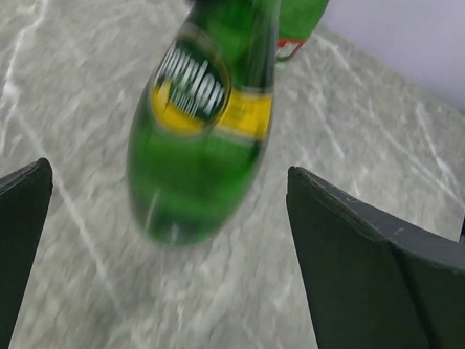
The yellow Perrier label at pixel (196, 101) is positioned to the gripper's right.
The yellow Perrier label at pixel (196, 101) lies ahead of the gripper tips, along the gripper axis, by 2.5cm.
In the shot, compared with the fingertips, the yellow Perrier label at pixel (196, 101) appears higher.
